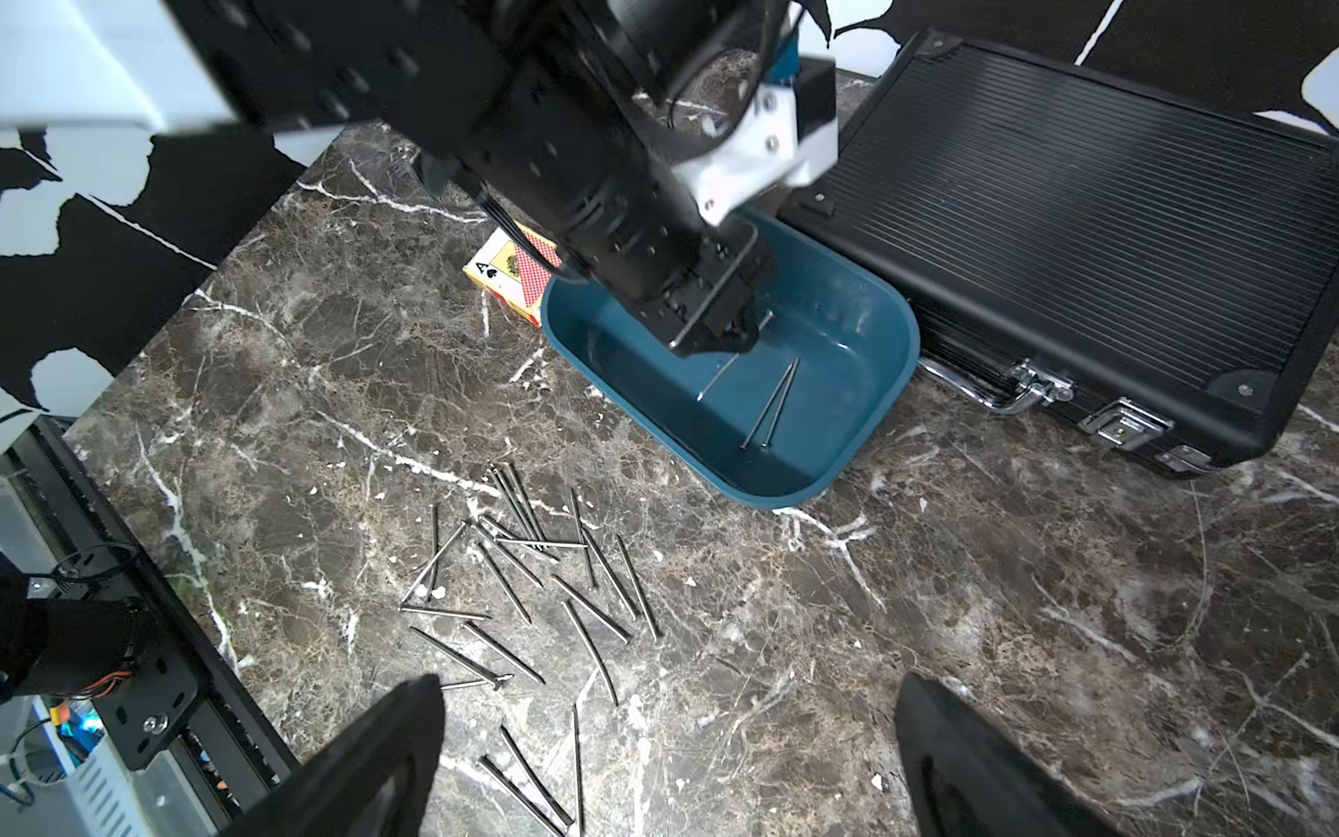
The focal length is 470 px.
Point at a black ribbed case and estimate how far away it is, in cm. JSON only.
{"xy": [1104, 231], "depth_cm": 28.5}
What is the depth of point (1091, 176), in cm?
29.9
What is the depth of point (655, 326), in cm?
23.8
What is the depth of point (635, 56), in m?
0.156
